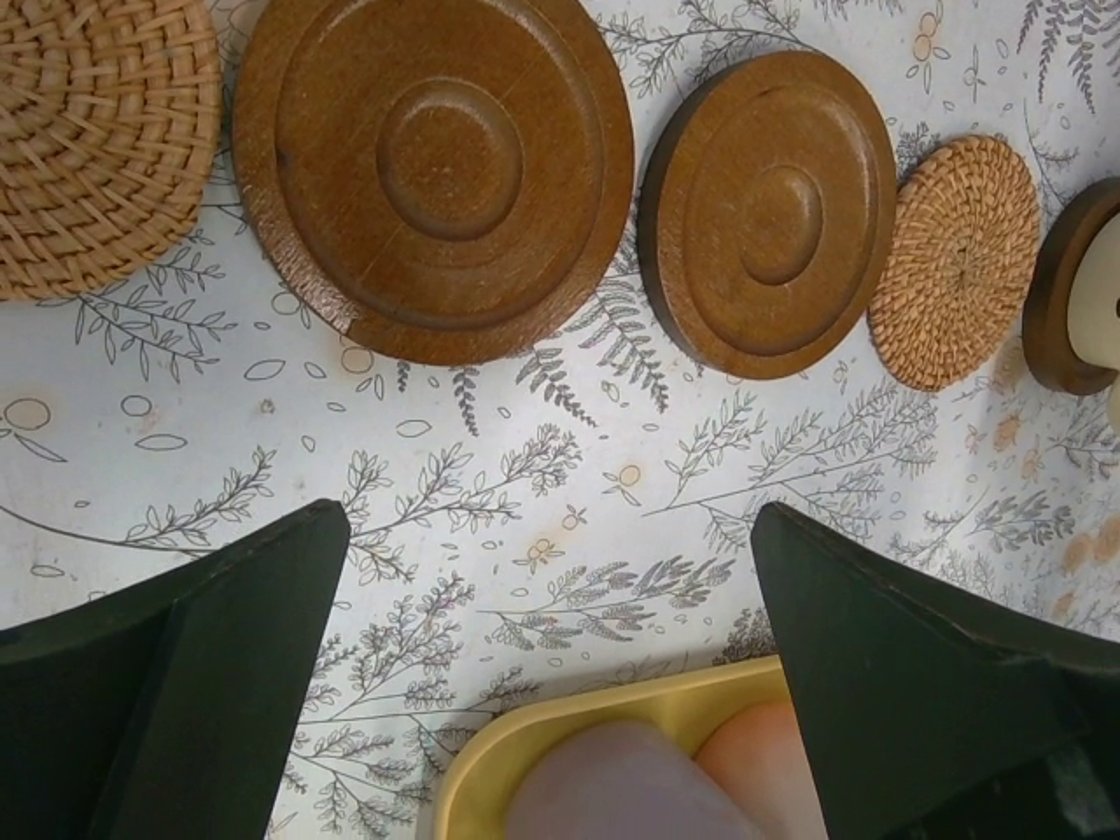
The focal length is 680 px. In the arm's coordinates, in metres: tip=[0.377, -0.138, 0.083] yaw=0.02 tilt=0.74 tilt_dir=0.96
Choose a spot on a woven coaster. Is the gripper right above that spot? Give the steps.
Woven coaster: at (947, 301)
Going straight down, the gripper lands at: (440, 429)
Error right in the picture ≈ 0.226 m
Error up in the picture ≈ 0.028 m
Picture right, in the arm's axes = (cos(yaw), sin(yaw)) = (cos(0.02), sin(0.02)) = (1.000, 0.020)
Picture up, in the arm's axes = (-sin(yaw), cos(yaw)) = (-0.020, 1.000)
Move = error right * picture right + error up * picture up = 0.226 * (1.000, 0.020) + 0.028 * (-0.020, 1.000) = (0.225, 0.033) m
Goal = tip + move = (0.377, -0.138) + (0.225, 0.033) = (0.602, -0.105) m
Distance to move = sqrt(0.225^2 + 0.033^2) = 0.227 m
Lined up (within 0.02 m)? 0.227 >= 0.02, so no
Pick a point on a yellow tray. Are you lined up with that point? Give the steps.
Yellow tray: at (686, 707)
Going straight down, the gripper lands at: (440, 429)
Error right in the picture ≈ 0.101 m
Error up in the picture ≈ -0.139 m
Picture right, in the arm's axes = (cos(yaw), sin(yaw)) = (cos(0.02), sin(0.02)) = (1.000, 0.020)
Picture up, in the arm's axes = (-sin(yaw), cos(yaw)) = (-0.020, 1.000)
Move = error right * picture right + error up * picture up = 0.101 * (1.000, 0.020) + (-0.139) * (-0.020, 1.000) = (0.104, -0.137) m
Goal = tip + move = (0.377, -0.138) + (0.104, -0.137) = (0.481, -0.275) m
Distance to move = sqrt(0.104^2 + (-0.137)^2) = 0.172 m
Lined up (within 0.02 m)? 0.172 >= 0.02, so no
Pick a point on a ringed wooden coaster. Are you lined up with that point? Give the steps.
Ringed wooden coaster: at (1056, 366)
Going straight down, the gripper lands at: (440, 429)
Error right in the picture ≈ 0.312 m
Error up in the picture ≈ -0.007 m (as if seen from straight overhead; perspective puts the point's pixel above the landing spot)
Picture right, in the arm's axes = (cos(yaw), sin(yaw)) = (cos(0.02), sin(0.02)) = (1.000, 0.020)
Picture up, in the arm's axes = (-sin(yaw), cos(yaw)) = (-0.020, 1.000)
Move = error right * picture right + error up * picture up = 0.312 * (1.000, 0.020) + (-0.007) * (-0.020, 1.000) = (0.312, -0.001) m
Goal = tip + move = (0.377, -0.138) + (0.312, -0.001) = (0.689, -0.139) m
Distance to move = sqrt(0.312^2 + (-0.001)^2) = 0.312 m
Lined up (within 0.02 m)? 0.312 >= 0.02, so no
